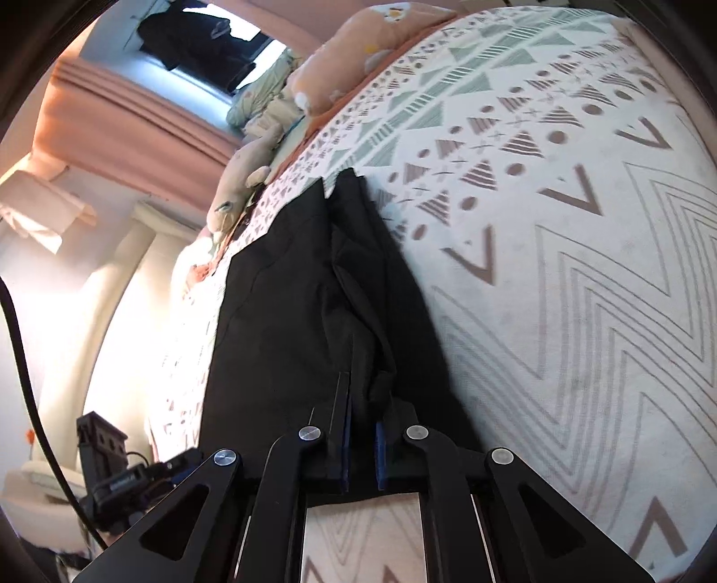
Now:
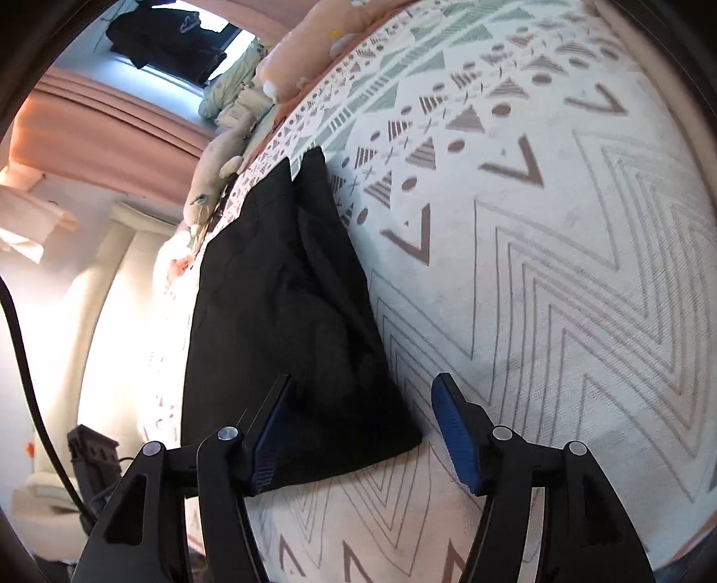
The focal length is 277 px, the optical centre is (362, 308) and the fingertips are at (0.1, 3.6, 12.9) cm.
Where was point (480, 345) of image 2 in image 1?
[547, 365]
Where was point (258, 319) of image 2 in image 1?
[292, 335]
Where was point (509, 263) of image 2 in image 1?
[573, 287]
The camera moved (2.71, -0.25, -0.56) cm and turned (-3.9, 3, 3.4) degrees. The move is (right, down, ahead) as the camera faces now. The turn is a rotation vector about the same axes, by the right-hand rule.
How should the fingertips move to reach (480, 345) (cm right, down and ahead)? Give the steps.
In image 1: (547, 365)
Lens distortion: too large to triangulate
Depth ≈ 11.4 cm
Right of the camera ≈ 5.2 cm
Down from the camera ≈ 1.6 cm
From the fingertips = (right, down, depth) - fingertips = (5.2, 1.6, 11.4) - (0.1, 3.6, 12.9) = (5.1, -2.0, -1.5) cm
Between the fingers? no
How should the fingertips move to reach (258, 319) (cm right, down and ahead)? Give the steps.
In image 1: (292, 335)
Lens distortion: too large to triangulate
Depth ≈ 19.9 cm
Right of the camera ≈ -7.9 cm
Down from the camera ≈ 0.8 cm
From the fingertips = (right, down, depth) - fingertips = (-7.9, 0.8, 19.9) - (0.1, 3.6, 12.9) = (-8.0, -2.8, 7.0) cm
Between the fingers? no
